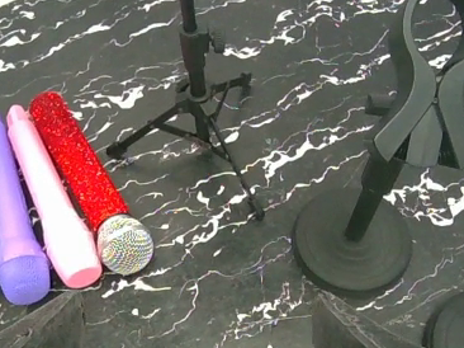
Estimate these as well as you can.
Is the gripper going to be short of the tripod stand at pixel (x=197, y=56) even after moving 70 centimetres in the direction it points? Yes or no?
no
